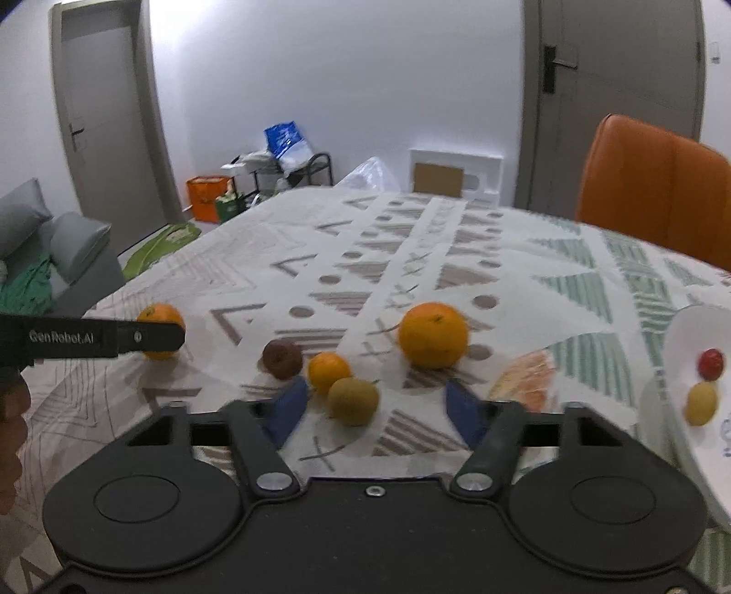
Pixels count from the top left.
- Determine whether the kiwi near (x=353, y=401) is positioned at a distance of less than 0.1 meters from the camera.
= no
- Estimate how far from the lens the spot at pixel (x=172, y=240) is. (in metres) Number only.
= 2.10
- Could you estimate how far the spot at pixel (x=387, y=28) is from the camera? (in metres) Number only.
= 1.22
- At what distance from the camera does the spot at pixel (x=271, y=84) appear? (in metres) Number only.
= 1.61
